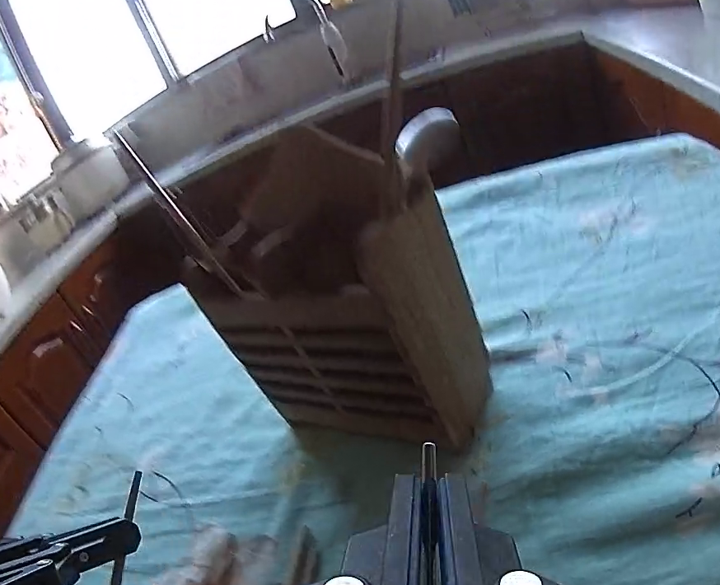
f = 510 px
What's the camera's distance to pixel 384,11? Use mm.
about 1504 millimeters

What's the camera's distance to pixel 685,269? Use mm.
about 306 millimeters

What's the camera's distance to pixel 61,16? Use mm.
about 1800 millimeters

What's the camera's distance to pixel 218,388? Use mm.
about 438 millimeters

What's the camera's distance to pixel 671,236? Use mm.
about 343 millimeters

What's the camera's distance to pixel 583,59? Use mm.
about 1020 millimeters

